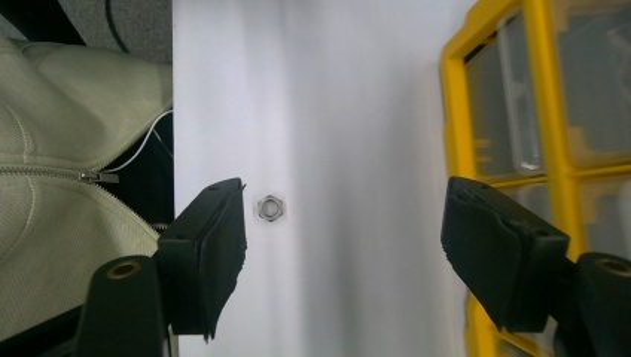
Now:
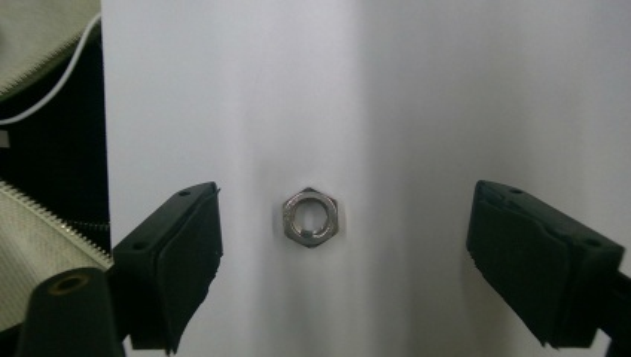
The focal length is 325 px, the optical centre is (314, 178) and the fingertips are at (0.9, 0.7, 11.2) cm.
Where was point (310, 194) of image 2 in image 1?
[270, 197]
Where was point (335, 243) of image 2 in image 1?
[281, 221]
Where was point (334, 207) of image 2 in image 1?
[280, 204]
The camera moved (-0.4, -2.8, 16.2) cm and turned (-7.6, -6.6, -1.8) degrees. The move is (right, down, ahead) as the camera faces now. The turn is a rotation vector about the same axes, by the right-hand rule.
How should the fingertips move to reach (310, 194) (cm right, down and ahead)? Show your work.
Same point in image 1: (270, 197)
Lens distortion: small
With the camera's turn undone = (270, 197) rotated by (7.6, 6.6, 1.8) degrees = (308, 153)
Disparity in y = 153 - 194 = -41 px
Pixels from centre = 153 - 178 = -25 px
Depth = (focal length * move down - pixels from centre * move ahead) / disparity = (325 * (-2.8) - (-25) * 16.2) / (-41) = (-910 - (-405)) / (-41) = -505 / (-41) = 12.3 cm
Right of the camera = (x - centre x) * depth / focal length = (310 - 314) * 12.3 / 325 = -0.2 cm
Down from the camera = (y - centre y) * depth / focal length = (194 - 178) * 12.3 / 325 = 0.6 cm
Offset = (right, down, depth) - fingertips = (-0.2, 0.6, 12.3) - (0.9, 0.7, 11.2) = (-1.1, -0.1, 1.1) cm
Between the fingers? maybe
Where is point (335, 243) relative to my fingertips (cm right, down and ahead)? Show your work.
Same point in image 1: (281, 221)
Lens distortion: small
With the camera's turn undone = (281, 221) rotated by (7.6, 6.6, 1.8) degrees = (318, 177)
Disparity in y = 177 - 243 = -66 px
Pixels from centre = 177 - 178 = -1 px
Depth = (focal length * move down - pixels from centre * move ahead) / disparity = (325 * (-2.8) - (-1) * 16.2) / (-66) = (-910 - (-16.2)) / (-66) = -893.8 / (-66) = 13.5 cm
Right of the camera = (x - centre x) * depth / focal length = (335 - 314) * 13.5 / 325 = 0.9 cm
Down from the camera = (y - centre y) * depth / focal length = (243 - 178) * 13.5 / 325 = 2.7 cm
Offset = (right, down, depth) - fingertips = (0.9, 2.7, 13.5) - (0.9, 0.7, 11.2) = (0.0, 2.0, 2.3) cm
Between the fingers? no
